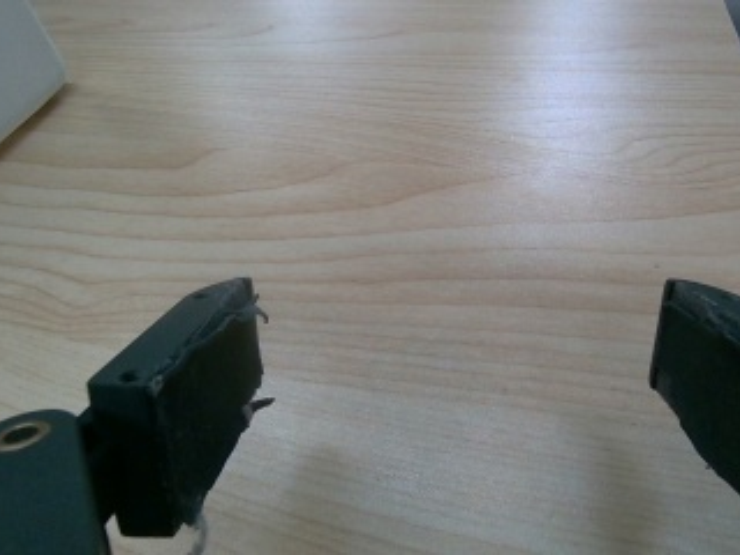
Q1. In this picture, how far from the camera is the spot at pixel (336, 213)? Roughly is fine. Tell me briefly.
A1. The depth of the spot at pixel (336, 213) is 16 centimetres.

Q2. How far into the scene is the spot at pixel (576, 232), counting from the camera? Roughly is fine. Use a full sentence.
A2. The image puts the spot at pixel (576, 232) at a depth of 14 centimetres.

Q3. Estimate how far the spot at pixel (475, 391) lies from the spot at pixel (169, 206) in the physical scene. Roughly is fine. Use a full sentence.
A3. The estimated distance from the spot at pixel (475, 391) to the spot at pixel (169, 206) is 12 centimetres.

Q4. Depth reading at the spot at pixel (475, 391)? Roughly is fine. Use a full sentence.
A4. The distance between the lens and the spot at pixel (475, 391) is 12 centimetres.

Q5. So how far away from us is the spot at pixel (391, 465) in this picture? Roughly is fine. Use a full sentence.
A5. The estimated depth of the spot at pixel (391, 465) from the camera is 11 centimetres.

